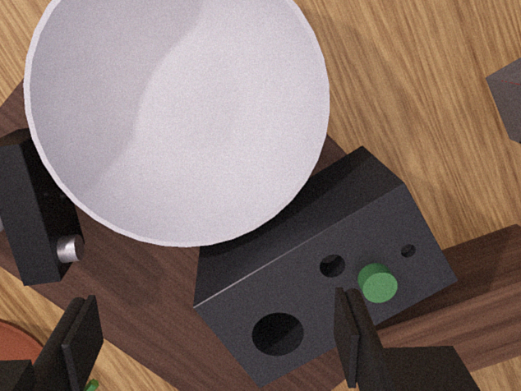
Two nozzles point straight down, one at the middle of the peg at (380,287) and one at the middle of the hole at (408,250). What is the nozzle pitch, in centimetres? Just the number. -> 2.4
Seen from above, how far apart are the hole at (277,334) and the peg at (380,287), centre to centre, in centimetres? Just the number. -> 6.4
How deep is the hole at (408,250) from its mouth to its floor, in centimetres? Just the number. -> 0.6
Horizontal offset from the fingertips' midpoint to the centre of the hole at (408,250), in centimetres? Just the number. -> 10.8
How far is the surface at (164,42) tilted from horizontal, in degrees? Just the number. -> 7
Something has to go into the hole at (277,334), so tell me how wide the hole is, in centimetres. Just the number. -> 3.0
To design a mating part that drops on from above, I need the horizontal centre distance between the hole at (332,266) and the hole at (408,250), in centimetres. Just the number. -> 4.2
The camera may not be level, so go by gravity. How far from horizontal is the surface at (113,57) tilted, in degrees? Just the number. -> 35
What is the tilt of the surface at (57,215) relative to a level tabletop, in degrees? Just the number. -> 90
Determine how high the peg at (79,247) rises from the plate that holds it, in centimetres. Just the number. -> 1.0
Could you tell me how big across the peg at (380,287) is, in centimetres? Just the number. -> 1.9
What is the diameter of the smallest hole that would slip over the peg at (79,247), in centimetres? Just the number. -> 1.6
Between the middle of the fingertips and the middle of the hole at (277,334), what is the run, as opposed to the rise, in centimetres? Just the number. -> 9.7
